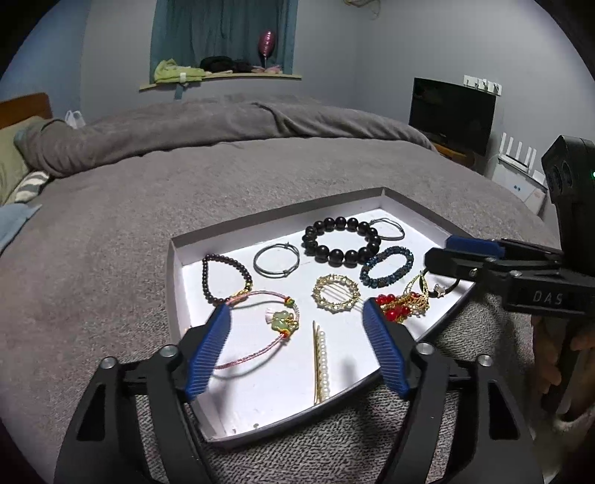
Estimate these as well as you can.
Find the pearl clip. Give the pixel, then the depth in inches. Format: JSON
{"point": [321, 366], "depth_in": 5.4}
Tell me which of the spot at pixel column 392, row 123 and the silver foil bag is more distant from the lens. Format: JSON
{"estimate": null}
Depth reading at the spot at pixel column 264, row 200, in inches? Format: JSON
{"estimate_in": 13.5}
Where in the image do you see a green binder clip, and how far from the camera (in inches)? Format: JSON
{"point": null, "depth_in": null}
